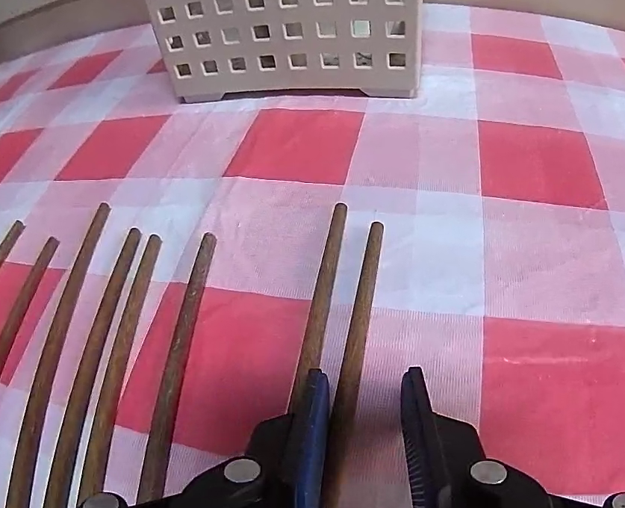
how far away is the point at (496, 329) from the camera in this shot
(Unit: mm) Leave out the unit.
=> 136
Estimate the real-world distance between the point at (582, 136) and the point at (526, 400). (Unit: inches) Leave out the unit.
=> 5.7
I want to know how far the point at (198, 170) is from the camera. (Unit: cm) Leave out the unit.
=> 21.0
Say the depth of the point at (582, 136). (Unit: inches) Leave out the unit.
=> 7.7
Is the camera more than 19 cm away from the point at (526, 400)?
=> No
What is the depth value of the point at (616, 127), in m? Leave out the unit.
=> 0.197
